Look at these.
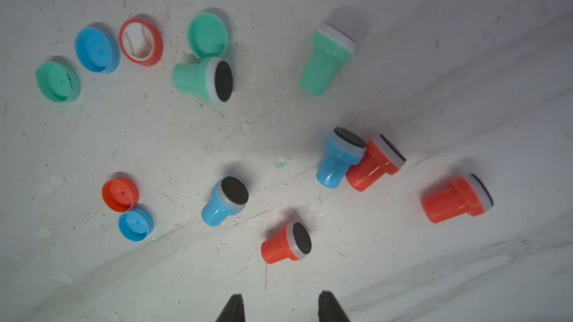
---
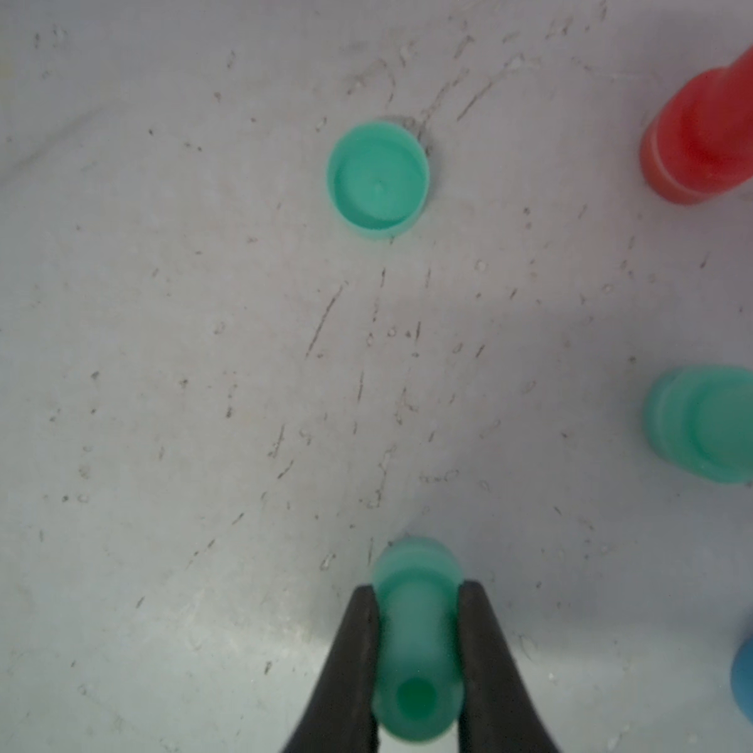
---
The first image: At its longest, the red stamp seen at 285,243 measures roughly 3.9 cm.
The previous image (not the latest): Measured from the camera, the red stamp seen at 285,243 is 16.5 cm away.
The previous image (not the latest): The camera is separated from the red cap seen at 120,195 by 19.0 cm.
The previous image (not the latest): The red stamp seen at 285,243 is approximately 2.4 cm in width.
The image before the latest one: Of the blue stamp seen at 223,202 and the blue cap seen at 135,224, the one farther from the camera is the blue cap.
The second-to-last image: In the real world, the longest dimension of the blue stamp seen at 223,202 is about 3.9 cm.
